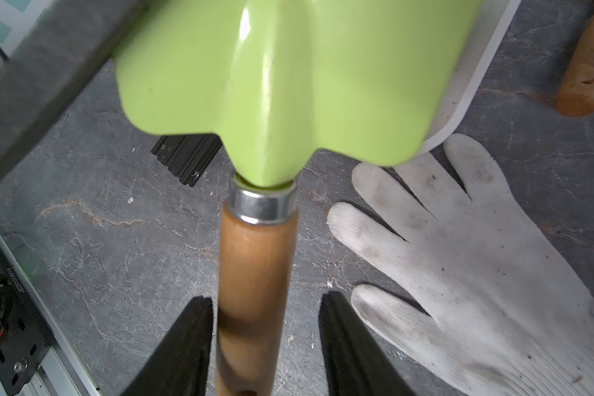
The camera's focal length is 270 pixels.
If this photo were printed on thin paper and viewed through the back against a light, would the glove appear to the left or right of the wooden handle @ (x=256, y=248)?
left

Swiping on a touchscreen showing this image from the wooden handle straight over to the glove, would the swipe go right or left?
right

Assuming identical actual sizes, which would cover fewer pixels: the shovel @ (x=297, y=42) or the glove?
the glove

